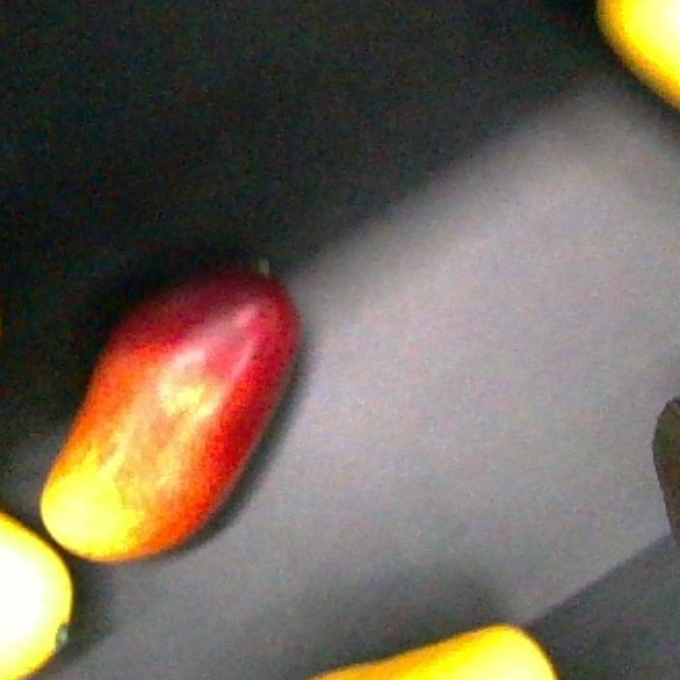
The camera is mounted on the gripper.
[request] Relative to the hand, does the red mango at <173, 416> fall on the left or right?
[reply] left
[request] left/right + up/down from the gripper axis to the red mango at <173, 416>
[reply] left: 0.034 m / down: 0.118 m
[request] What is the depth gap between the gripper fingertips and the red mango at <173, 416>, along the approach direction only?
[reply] 0.131 m
